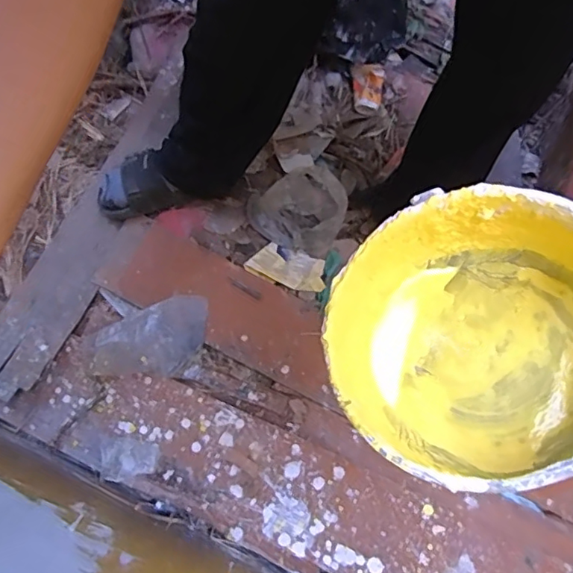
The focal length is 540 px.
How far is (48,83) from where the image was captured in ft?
0.909

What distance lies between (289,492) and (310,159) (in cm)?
60.1

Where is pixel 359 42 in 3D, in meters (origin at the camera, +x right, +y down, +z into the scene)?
(0.149, -0.500, 1.102)

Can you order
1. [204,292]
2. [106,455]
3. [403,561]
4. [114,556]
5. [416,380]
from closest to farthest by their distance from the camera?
1. [416,380]
2. [114,556]
3. [403,561]
4. [106,455]
5. [204,292]

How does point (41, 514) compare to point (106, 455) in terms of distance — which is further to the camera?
point (106, 455)

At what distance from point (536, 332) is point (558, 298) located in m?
0.032

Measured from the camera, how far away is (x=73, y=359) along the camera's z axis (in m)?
0.935

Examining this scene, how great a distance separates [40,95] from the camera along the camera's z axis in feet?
0.904

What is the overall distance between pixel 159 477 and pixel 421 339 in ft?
2.117

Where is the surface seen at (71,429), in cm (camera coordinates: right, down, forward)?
(-36.5, 24.2, 91.3)

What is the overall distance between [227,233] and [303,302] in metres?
0.186

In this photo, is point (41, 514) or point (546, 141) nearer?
point (41, 514)

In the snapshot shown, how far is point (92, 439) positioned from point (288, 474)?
33.7 centimetres

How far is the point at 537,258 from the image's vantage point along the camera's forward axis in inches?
15.30

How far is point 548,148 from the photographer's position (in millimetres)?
1112

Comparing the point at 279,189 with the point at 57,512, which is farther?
the point at 279,189

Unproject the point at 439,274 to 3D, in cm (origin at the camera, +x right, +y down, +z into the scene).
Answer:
(11.7, -0.9, 41.4)

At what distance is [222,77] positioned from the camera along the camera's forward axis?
73.4 centimetres

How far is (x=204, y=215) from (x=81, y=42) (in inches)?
28.13

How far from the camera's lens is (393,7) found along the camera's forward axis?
3.487 ft

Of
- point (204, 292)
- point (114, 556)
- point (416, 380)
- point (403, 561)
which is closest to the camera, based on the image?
point (416, 380)

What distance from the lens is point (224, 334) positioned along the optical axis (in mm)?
955

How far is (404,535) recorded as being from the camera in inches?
31.58
